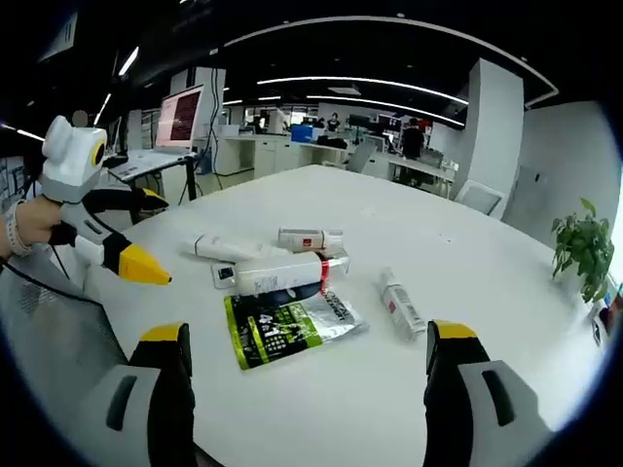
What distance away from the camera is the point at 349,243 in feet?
1.367

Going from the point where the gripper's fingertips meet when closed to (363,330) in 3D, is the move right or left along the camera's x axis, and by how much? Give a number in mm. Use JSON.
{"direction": "right", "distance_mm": 57}

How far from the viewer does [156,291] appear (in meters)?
0.239

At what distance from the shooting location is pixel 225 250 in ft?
1.034

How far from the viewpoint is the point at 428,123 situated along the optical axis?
4.230 meters

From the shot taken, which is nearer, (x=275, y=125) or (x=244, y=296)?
(x=244, y=296)

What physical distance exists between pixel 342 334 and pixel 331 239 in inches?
7.53

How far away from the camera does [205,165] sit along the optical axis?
326.0cm

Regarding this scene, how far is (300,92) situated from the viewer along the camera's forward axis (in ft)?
15.023

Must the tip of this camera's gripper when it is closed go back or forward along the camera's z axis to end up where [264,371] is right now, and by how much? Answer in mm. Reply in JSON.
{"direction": "forward", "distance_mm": 47}

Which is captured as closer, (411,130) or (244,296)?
(244,296)

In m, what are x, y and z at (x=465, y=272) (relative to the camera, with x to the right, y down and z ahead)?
(0.344, 0.085, 0.348)

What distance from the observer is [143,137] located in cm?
337.6

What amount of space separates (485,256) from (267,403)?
0.607 meters

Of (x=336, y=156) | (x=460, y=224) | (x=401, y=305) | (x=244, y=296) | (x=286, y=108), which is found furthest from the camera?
(x=286, y=108)

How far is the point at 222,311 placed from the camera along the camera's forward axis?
236mm

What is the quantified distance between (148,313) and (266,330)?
17.0 cm

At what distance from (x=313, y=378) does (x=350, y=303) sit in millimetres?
125

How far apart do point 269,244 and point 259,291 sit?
0.445ft

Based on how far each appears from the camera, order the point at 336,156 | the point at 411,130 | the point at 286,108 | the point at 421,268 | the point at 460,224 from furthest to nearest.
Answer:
the point at 286,108, the point at 411,130, the point at 336,156, the point at 460,224, the point at 421,268

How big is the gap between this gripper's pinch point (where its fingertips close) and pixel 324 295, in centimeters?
15.4

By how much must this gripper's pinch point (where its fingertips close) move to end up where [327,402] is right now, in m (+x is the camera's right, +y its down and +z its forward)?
(0.007, 0.107, 0.021)

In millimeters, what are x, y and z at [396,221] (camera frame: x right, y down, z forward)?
(251, -36, 548)

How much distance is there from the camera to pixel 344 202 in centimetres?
63.5

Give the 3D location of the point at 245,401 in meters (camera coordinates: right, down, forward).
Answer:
(-0.059, 0.159, 0.140)

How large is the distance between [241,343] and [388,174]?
2572 mm

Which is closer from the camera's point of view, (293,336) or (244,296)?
(293,336)
